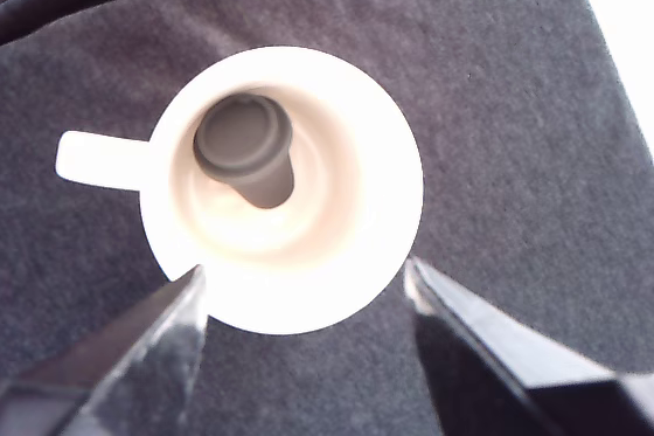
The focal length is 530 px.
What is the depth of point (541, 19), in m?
0.25
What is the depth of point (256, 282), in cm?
16.7
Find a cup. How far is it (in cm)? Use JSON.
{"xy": [292, 267], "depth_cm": 17.7}
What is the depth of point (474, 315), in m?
0.10
